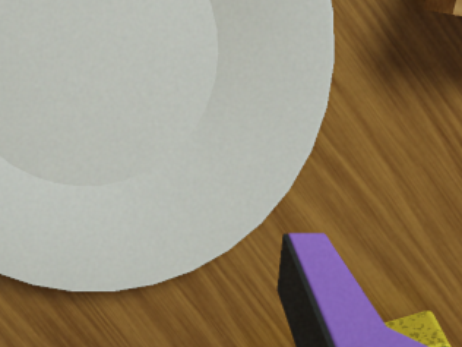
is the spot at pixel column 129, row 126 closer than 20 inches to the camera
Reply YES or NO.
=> YES.
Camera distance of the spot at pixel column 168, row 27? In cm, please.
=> 28.3 centimeters.
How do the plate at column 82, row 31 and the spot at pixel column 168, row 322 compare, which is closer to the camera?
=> The plate at column 82, row 31.
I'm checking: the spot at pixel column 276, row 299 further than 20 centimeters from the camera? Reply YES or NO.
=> YES.
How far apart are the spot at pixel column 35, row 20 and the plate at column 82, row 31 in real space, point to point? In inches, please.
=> 0.9 inches.
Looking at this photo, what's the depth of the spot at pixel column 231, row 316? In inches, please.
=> 13.1 inches.
